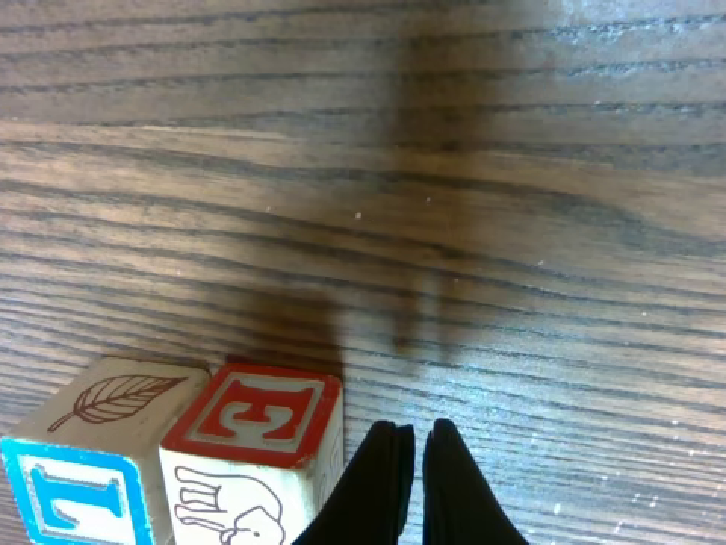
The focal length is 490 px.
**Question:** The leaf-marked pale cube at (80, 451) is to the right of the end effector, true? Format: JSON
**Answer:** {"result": false}

